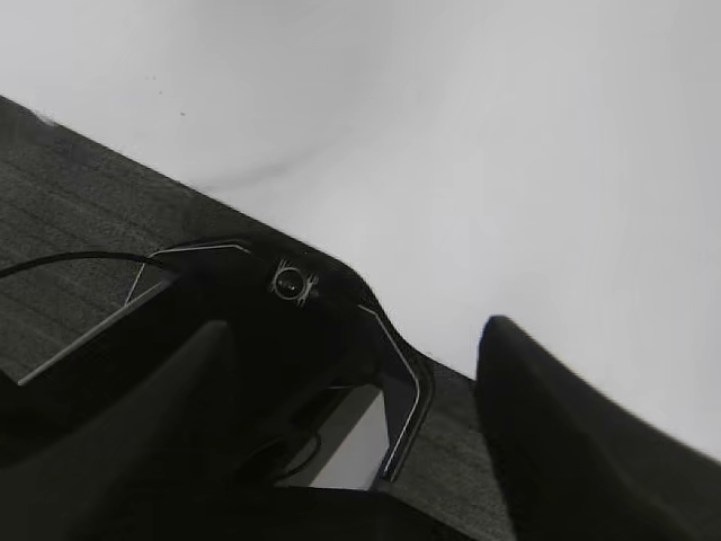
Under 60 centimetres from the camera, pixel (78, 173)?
no
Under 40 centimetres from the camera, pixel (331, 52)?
yes
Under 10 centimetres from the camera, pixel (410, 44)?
no
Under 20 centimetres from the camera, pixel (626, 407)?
no
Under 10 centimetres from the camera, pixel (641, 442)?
yes
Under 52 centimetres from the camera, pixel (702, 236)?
yes
